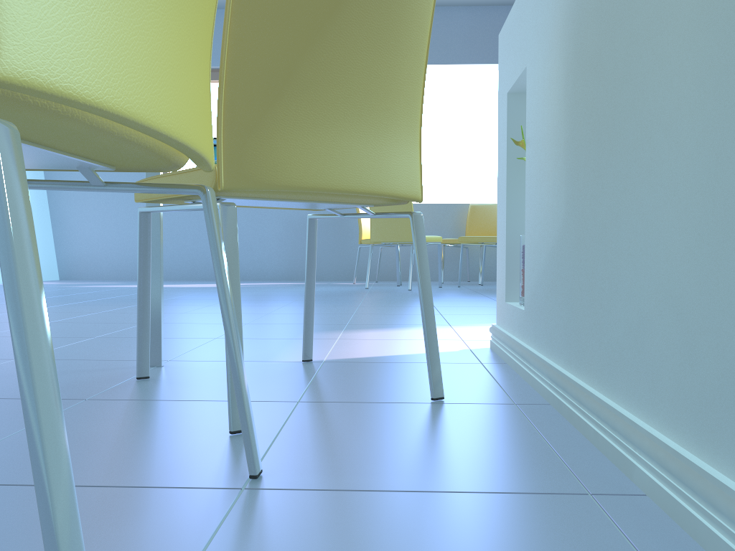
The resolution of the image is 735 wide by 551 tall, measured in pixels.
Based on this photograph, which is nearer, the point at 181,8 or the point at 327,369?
the point at 181,8

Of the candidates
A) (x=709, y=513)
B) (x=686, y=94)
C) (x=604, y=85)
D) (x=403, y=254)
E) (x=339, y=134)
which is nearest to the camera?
(x=709, y=513)

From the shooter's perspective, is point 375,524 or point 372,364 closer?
point 375,524

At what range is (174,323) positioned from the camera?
2.24m

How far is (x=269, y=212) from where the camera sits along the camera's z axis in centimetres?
590

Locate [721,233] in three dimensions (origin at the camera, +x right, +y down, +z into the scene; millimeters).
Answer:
(290, -34, 522)

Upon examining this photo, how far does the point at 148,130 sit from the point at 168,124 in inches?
1.1

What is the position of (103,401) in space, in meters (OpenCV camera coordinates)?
(-0.43, 0.21, 1.04)

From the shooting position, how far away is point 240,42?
874 mm

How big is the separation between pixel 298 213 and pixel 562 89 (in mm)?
4979

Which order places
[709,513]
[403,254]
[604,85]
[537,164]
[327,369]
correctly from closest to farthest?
[709,513] < [604,85] < [537,164] < [327,369] < [403,254]

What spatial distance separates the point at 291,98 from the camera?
36.1 inches

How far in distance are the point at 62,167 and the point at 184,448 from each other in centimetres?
36

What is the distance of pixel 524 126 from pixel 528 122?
0.81ft

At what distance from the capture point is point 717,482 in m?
0.51

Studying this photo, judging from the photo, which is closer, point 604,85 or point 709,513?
point 709,513

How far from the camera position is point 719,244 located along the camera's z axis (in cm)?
52

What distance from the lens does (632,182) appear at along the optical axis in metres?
0.71

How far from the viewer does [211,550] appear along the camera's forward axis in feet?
1.70

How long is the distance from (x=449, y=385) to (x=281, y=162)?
1.73 ft

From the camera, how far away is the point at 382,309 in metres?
2.81

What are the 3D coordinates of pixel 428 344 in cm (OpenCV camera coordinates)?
(10, 11, 105)

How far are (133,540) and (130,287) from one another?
4.43 m
